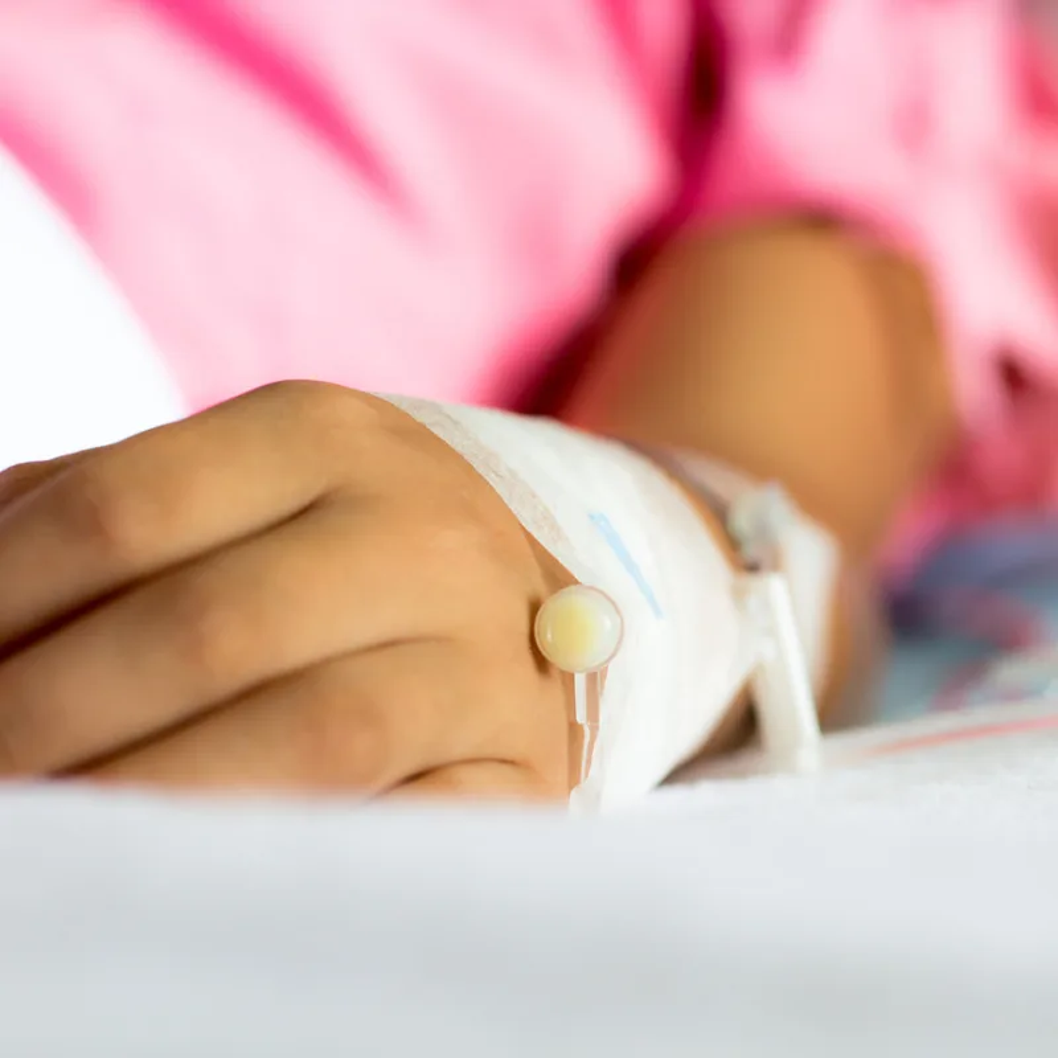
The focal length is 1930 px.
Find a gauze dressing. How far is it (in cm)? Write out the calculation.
Pixel: (636, 575)
Edges: (521, 417), (704, 742)
Size in the image = √((704 − 521)² + (742 − 417)²) = 373 px
True size ≈ 4.2 cm
Depth = focal length × true size / size in the image = 1930 × 4.2 / 373 = 21.7 cm
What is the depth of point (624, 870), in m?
0.143
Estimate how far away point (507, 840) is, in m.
0.146
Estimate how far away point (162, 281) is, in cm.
29.0
